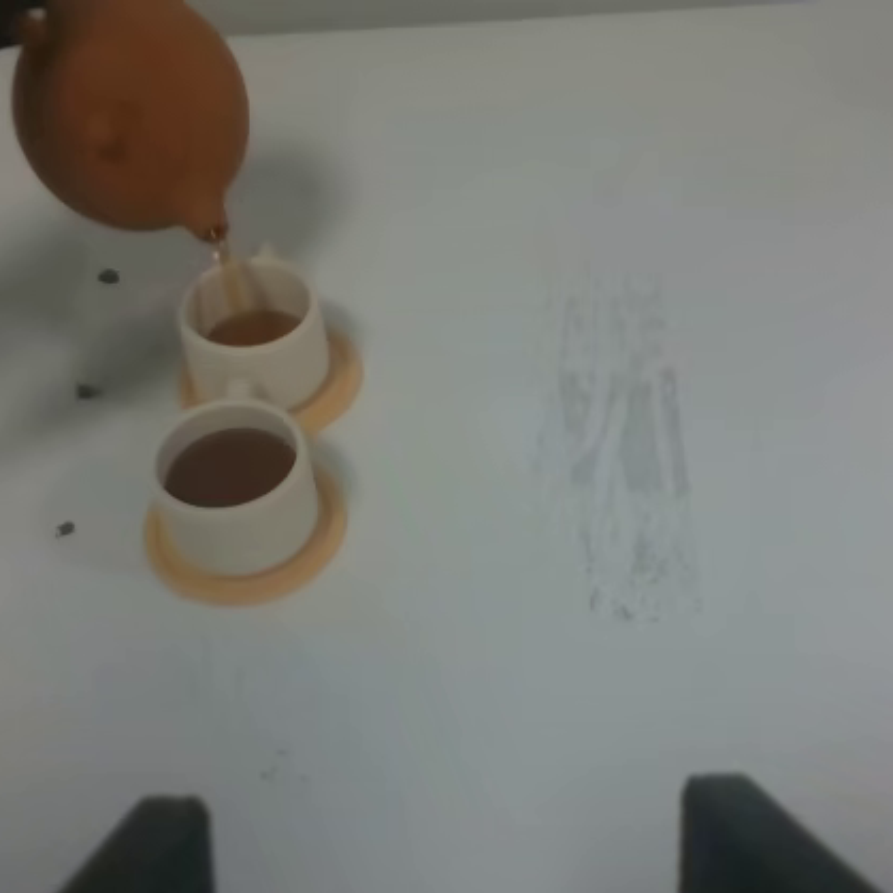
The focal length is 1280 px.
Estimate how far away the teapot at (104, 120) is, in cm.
39.8
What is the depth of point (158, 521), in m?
0.468
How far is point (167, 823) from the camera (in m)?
0.109
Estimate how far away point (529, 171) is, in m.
0.597
